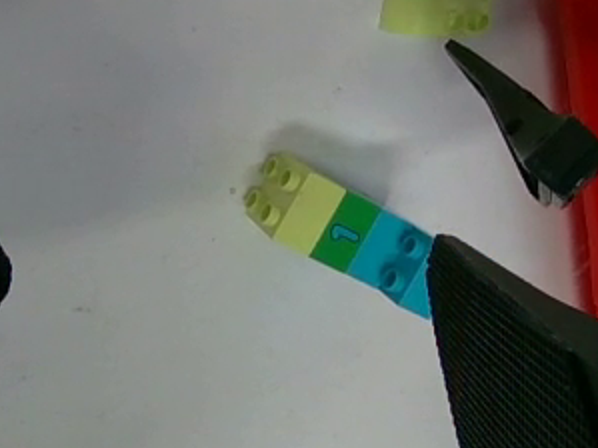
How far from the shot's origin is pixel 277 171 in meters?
0.322

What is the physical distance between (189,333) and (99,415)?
0.051 m

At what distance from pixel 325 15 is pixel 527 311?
9.16 inches

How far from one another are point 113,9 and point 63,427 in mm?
176

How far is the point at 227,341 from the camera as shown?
365 mm

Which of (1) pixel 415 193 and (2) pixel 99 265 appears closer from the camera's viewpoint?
(2) pixel 99 265

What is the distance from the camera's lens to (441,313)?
0.143m

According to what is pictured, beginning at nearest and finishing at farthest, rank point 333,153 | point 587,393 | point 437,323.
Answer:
point 587,393
point 437,323
point 333,153

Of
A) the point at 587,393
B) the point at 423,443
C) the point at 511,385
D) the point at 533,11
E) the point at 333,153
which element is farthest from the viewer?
the point at 423,443

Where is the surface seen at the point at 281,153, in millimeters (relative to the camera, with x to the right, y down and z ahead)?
(-8, -31, 336)

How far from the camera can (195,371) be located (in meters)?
0.361

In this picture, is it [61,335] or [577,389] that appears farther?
[61,335]

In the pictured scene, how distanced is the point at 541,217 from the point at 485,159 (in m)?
0.078

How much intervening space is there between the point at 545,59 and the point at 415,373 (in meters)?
0.192

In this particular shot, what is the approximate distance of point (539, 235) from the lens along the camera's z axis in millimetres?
488

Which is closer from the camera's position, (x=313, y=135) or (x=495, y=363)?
(x=495, y=363)

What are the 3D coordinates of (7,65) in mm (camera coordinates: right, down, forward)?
(-96, -52, 247)

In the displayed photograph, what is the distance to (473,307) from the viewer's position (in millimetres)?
126

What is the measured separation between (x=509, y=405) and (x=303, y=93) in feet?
0.763

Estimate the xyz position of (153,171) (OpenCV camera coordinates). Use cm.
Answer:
(-5.7, -2.1, 30.1)

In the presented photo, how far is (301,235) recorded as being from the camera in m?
0.317

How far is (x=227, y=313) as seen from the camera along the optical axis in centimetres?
35.7

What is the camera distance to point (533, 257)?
49.5 centimetres
